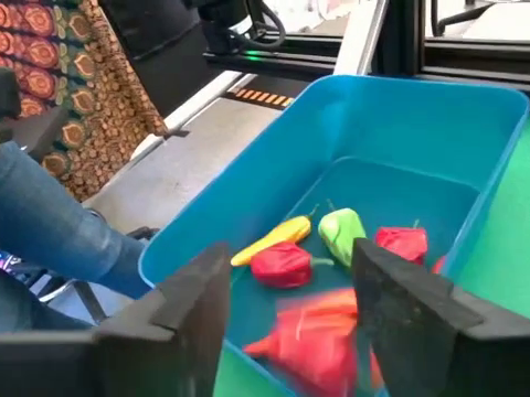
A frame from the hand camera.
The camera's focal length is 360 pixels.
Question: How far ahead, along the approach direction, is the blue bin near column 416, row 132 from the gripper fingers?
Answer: 13.4 cm

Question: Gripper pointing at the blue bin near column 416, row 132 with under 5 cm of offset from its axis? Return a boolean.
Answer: false

